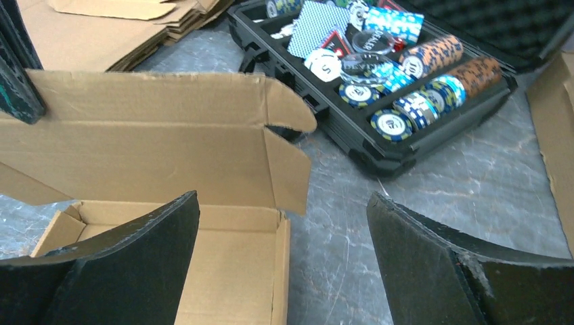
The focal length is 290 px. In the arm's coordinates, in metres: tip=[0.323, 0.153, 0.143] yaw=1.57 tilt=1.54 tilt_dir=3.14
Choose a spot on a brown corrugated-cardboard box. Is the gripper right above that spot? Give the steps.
Brown corrugated-cardboard box: pixel (551, 91)
Going straight down, the gripper lands at: (283, 262)
Error right in the picture: about 0.309 m
Error up in the picture: about 0.193 m
Picture right, in the arm's axes = (cos(yaw), sin(yaw)) = (cos(1.57), sin(1.57)) = (0.001, 1.000)
Picture up, in the arm's axes = (-sin(yaw), cos(yaw)) = (-1.000, 0.001)
Move = error right * picture right + error up * picture up = 0.309 * (0.001, 1.000) + 0.193 * (-1.000, 0.001) = (-0.193, 0.309) m
Target = tip + move = (0.323, 0.153) + (-0.193, 0.309) = (0.130, 0.462) m
Distance to move = sqrt((-0.193)^2 + 0.309^2) = 0.364 m
Lined up (within 0.02 m)? 0.364 >= 0.02, so no
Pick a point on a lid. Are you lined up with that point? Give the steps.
Lid: pixel (517, 30)
Going straight down, the gripper lands at: (283, 262)
Error right in the picture: about 0.261 m
Error up in the picture: about 0.238 m
Picture right, in the arm's axes = (cos(yaw), sin(yaw)) = (cos(1.57), sin(1.57)) = (0.001, 1.000)
Picture up, in the arm's axes = (-sin(yaw), cos(yaw)) = (-1.000, 0.001)
Move = error right * picture right + error up * picture up = 0.261 * (0.001, 1.000) + 0.238 * (-1.000, 0.001) = (-0.238, 0.261) m
Target = tip + move = (0.323, 0.153) + (-0.238, 0.261) = (0.085, 0.414) m
Distance to move = sqrt((-0.238)^2 + 0.261^2) = 0.353 m
Lined up (within 0.02 m)? 0.353 >= 0.02, so no
